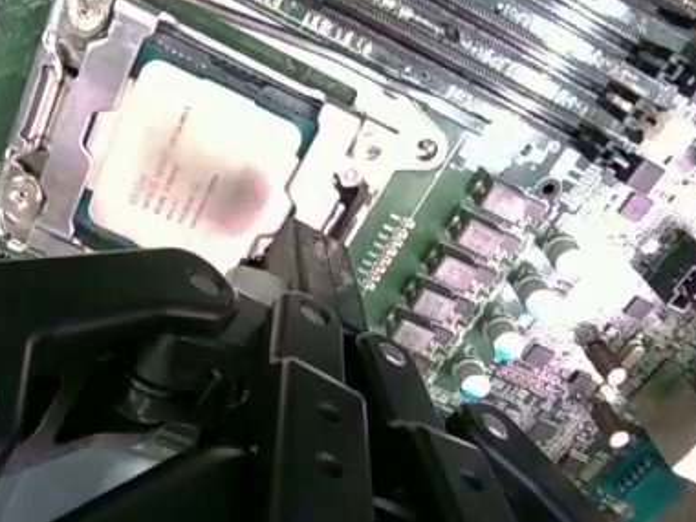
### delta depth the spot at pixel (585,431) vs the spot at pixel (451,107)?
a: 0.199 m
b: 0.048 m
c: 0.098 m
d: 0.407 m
b

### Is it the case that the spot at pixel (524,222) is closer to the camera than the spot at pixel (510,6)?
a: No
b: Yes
a

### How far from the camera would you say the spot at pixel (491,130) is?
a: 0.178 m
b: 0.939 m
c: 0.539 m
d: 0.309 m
a

